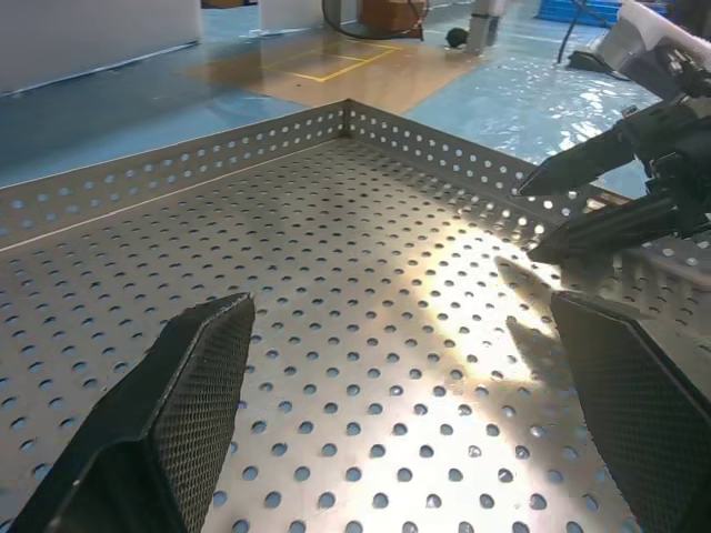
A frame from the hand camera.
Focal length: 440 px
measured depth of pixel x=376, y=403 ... 21 cm
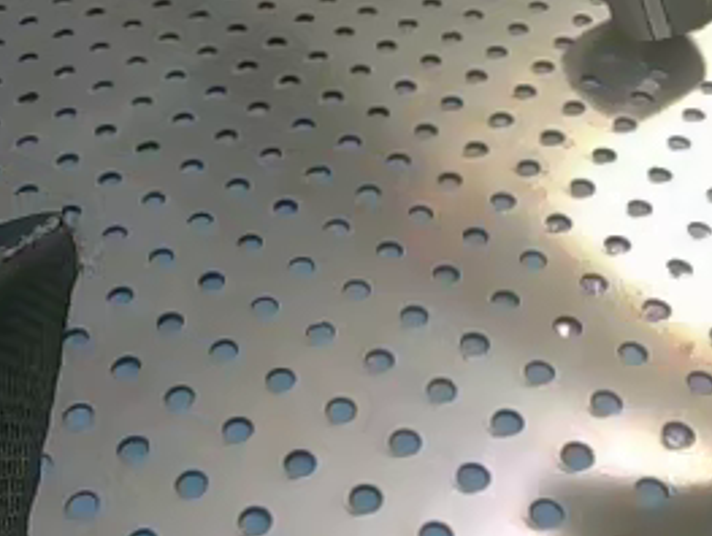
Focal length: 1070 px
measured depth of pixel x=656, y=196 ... 27 cm
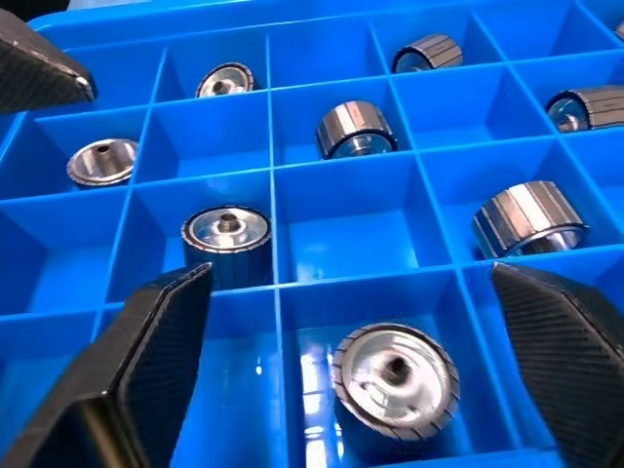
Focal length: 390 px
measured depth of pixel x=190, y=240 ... 14 cm
